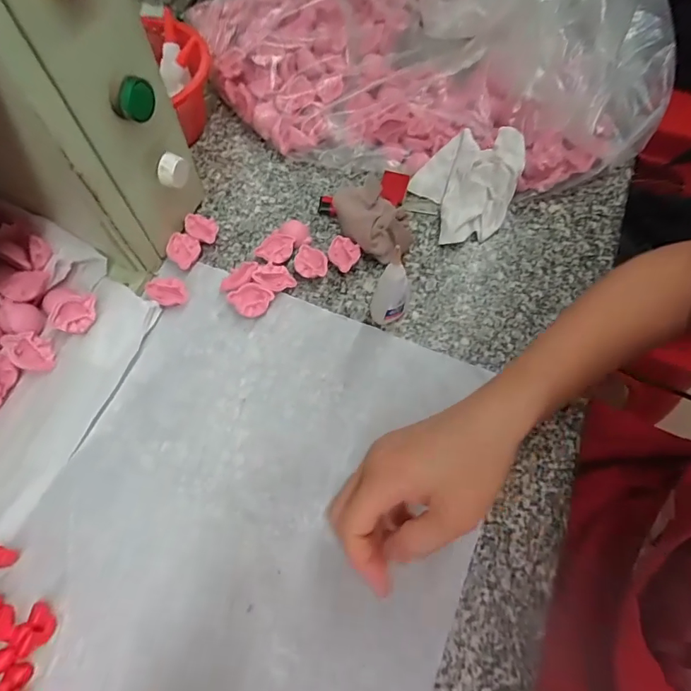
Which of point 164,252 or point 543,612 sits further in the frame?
point 164,252

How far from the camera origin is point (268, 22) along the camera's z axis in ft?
1.585

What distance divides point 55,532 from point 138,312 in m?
0.173

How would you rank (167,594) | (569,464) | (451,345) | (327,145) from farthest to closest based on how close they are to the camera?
(327,145)
(451,345)
(569,464)
(167,594)

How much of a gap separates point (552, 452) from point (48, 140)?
0.403m

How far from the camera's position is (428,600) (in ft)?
1.028

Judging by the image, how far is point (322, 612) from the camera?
1.012 feet

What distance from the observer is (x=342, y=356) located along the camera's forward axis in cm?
38.9

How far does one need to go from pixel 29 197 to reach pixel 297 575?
0.357 metres

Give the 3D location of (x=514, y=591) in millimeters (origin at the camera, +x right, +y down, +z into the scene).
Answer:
(115, 167, 315)

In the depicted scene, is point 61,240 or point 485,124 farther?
point 485,124

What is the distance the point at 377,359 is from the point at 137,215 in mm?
227

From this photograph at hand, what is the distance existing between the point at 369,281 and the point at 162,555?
0.272m

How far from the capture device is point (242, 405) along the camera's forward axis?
0.371 m

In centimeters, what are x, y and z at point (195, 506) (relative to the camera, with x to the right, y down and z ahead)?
(-10.9, 11.6, 33.5)

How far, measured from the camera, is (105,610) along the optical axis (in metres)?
0.305

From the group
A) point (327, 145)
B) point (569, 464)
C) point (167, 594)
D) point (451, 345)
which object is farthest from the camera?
point (327, 145)

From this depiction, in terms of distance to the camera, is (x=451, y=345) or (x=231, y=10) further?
(x=231, y=10)

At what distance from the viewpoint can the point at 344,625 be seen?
0.305 m

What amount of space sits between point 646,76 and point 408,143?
28.1 centimetres

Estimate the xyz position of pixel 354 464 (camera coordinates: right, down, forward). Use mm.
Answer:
(7, 89, 348)

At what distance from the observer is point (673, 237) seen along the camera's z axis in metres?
0.660

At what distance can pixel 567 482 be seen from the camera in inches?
13.63
